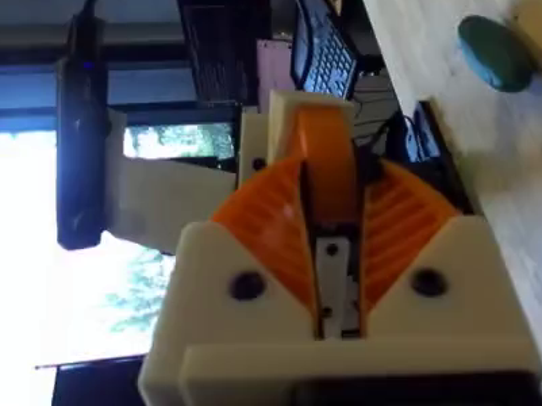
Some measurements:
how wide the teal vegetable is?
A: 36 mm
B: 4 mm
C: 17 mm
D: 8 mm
A

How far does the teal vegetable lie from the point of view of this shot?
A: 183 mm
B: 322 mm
B

